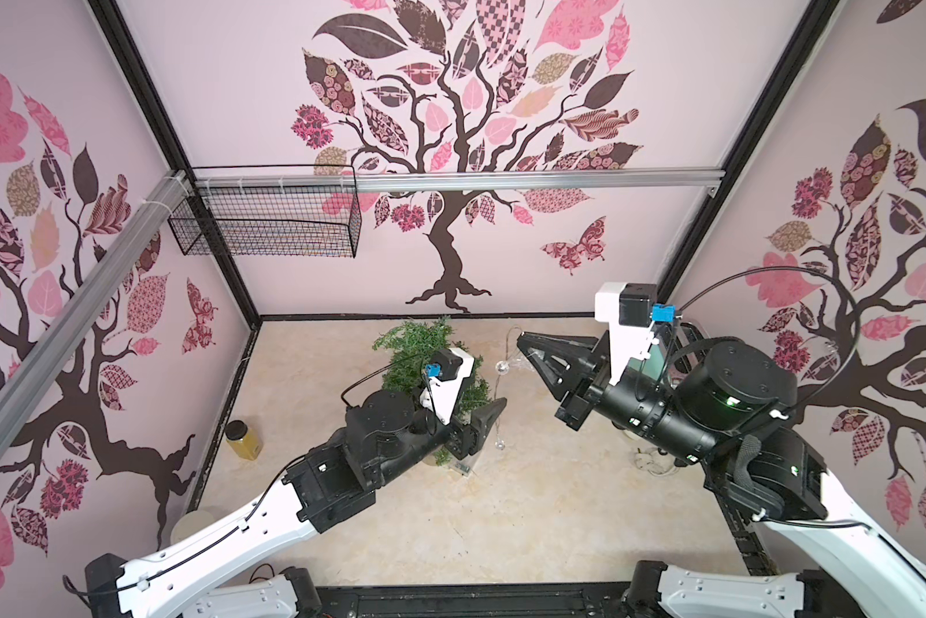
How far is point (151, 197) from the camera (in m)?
0.826
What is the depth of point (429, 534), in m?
0.854
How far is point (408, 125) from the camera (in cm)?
87.5
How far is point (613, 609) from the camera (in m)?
0.747
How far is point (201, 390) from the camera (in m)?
1.005
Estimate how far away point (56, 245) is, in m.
0.630
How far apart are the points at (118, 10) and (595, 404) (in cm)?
97.9
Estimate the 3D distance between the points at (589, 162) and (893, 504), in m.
0.809
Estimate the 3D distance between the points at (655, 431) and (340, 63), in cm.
82.6
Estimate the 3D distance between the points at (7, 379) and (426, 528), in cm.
70.3
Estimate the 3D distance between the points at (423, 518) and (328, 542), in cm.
19.5
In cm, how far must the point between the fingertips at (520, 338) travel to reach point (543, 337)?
2.6
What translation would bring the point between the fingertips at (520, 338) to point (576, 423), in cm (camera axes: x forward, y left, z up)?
-4.8, -4.5, -8.6
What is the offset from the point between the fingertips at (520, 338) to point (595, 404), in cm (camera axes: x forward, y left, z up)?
-7.2, -5.5, -6.5
